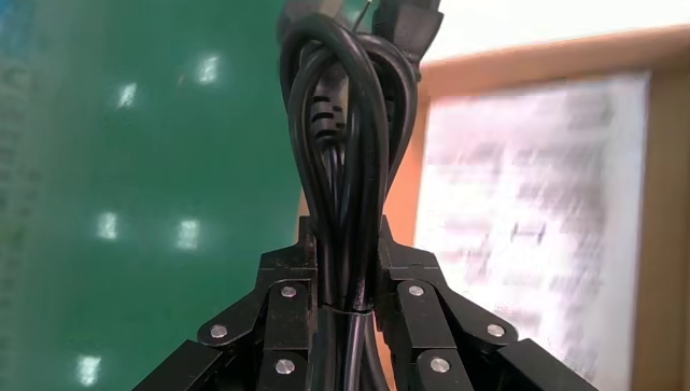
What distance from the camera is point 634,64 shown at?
0.340 metres

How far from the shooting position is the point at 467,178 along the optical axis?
1.272 ft

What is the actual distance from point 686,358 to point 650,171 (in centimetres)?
11.9

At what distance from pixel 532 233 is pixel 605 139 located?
0.268 feet

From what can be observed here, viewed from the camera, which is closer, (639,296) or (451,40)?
(639,296)

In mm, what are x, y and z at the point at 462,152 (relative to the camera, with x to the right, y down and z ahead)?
(95, -35, 395)

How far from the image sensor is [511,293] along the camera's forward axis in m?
0.351

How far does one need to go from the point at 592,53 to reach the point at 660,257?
14.6 centimetres

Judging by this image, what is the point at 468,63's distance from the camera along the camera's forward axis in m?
0.373

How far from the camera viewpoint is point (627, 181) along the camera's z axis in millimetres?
328

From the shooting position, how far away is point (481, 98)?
0.401 metres

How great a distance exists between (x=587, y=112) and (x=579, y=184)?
0.181 ft

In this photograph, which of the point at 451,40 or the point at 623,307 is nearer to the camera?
the point at 623,307

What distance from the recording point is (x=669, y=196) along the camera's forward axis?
1.031ft

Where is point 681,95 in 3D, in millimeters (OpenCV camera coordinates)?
(223, -66, 326)

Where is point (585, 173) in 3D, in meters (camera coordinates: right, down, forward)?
(0.169, -0.015, 0.342)

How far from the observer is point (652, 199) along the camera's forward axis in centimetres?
31.8

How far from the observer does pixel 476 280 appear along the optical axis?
0.367 metres

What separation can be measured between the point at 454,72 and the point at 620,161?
0.137m

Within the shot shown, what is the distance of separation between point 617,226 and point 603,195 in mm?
23
